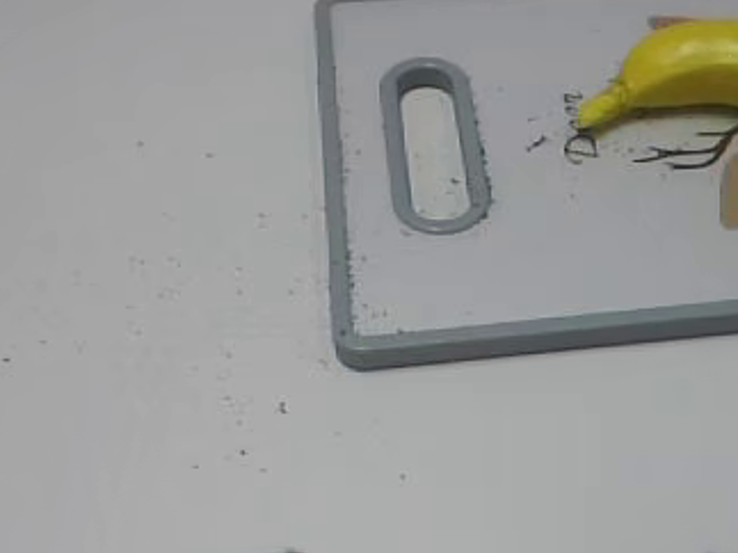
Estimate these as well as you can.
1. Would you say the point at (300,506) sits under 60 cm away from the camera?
Yep
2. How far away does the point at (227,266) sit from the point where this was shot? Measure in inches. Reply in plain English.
The point at (227,266) is at a depth of 18.2 in.
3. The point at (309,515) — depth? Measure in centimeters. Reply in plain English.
Measured from the camera, the point at (309,515) is 38.0 cm away.
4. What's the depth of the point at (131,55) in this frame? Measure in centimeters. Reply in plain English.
The point at (131,55) is at a depth of 56.4 cm.
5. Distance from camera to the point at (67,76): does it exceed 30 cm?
Yep
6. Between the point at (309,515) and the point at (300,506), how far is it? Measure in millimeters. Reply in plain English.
The estimated distance from the point at (309,515) to the point at (300,506) is 5 mm.
